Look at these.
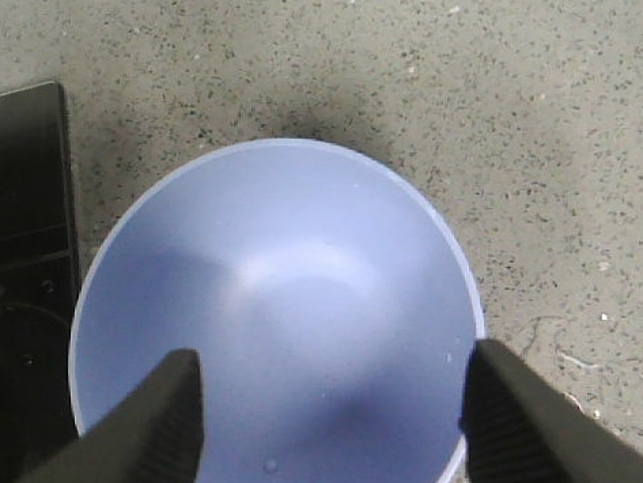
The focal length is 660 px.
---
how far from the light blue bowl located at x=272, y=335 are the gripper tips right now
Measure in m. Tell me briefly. 0.191 m from the fingertips.
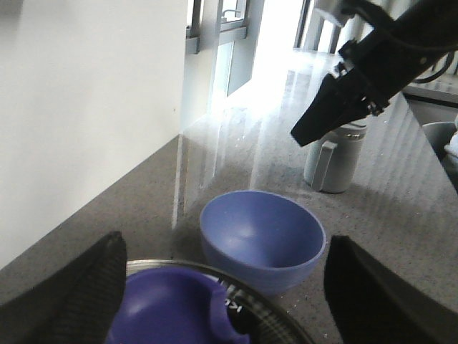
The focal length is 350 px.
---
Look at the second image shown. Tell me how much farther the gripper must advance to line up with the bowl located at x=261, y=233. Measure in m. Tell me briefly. Approximately 0.305 m.
